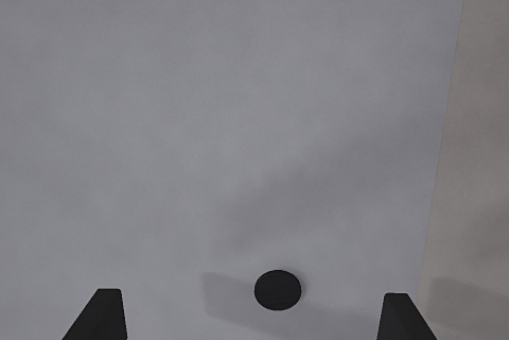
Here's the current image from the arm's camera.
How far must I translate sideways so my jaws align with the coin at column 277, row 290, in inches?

0.4 right

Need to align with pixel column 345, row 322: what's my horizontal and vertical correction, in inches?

1.6 right / 1.0 down

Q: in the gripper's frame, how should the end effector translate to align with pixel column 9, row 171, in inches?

3.5 left / 1.7 up

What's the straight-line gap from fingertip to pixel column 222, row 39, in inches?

3.6

